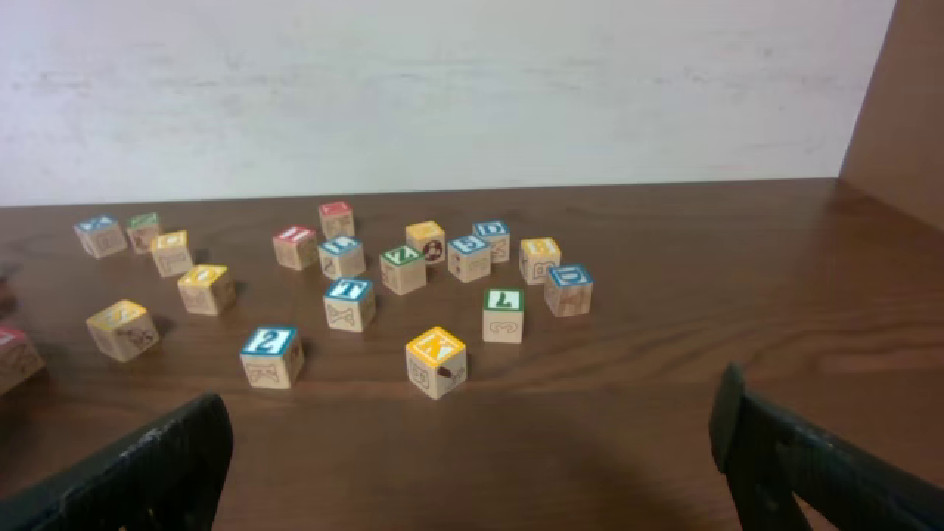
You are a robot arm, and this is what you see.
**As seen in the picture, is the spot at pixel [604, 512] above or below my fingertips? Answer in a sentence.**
The spot at pixel [604, 512] appears below the fingertips in the picture.

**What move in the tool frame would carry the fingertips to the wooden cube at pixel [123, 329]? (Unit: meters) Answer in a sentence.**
Shift 0.249 m to the left, 0.114 m down and 0.216 m forward.

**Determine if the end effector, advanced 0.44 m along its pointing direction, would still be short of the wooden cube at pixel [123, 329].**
no

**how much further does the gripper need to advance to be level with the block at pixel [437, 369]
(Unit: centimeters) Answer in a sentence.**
The approach depth from the fingertips to the block at pixel [437, 369] is about 17.5 cm.

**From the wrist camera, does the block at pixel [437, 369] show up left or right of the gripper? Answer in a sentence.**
The side of the gripper that the block at pixel [437, 369] is on is the left.

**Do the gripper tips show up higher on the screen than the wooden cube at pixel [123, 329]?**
No.

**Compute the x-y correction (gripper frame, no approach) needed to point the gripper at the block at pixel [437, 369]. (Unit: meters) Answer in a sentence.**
The gripper should go 0.020 m to the left and 0.115 m down.

